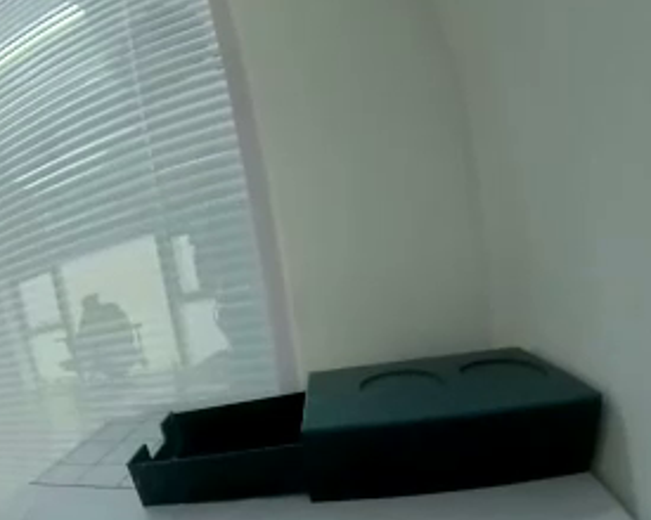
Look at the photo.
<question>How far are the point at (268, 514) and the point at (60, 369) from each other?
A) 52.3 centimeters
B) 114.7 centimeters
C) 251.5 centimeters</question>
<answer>A</answer>
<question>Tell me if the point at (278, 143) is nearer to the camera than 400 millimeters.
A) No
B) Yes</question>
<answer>A</answer>
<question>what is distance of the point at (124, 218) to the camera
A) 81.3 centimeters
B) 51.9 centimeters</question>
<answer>B</answer>
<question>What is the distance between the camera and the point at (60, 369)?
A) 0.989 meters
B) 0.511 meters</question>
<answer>B</answer>
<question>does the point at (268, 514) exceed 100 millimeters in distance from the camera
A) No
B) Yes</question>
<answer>B</answer>
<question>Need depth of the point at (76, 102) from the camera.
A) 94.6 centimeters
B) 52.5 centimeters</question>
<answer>B</answer>
